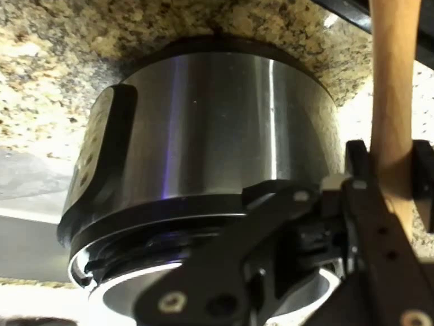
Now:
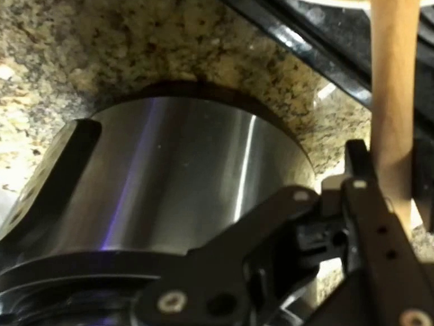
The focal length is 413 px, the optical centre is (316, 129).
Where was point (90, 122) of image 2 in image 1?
[125, 86]
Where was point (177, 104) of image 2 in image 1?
[198, 59]
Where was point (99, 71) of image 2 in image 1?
[119, 36]
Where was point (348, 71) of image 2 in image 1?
[360, 8]
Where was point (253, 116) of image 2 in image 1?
[271, 61]
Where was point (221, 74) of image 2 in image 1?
[235, 24]
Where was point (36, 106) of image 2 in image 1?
[65, 77]
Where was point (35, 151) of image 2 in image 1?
[71, 119]
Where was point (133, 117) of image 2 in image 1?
[162, 77]
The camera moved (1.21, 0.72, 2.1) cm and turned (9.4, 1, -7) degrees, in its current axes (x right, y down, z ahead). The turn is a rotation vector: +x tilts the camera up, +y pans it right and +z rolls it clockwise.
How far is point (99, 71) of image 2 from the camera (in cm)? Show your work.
In image 1: (119, 36)
Lens distortion: small
Without the rotation = (119, 36) rotated by (-9.4, -1, 7) degrees = (124, 82)
Parallax in x = 124 - 99 = 25 px
Pixels from centre = 124 - 316 = -192 px
Depth = (focal length * move right - pixels from centre * move ahead) / parallax = (413 * 1.21 - (-192) * 2.1) / 25 = (499.73 - (-403.2)) / 25 = 902.93 / 25 = 36.1 cm
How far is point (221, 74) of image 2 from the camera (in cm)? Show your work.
In image 1: (235, 24)
Lens distortion: small
Without the rotation = (235, 24) rotated by (-9.4, -1, 7) degrees = (239, 84)
Parallax in x = 239 - 221 = 18 px
Pixels from centre = 239 - 316 = -77 px
Depth = (focal length * move right - pixels from centre * move ahead) / parallax = (413 * 1.21 - (-77) * 2.1) / 18 = (499.73 - (-161.7)) / 18 = 661.43 / 18 = 36.7 cm
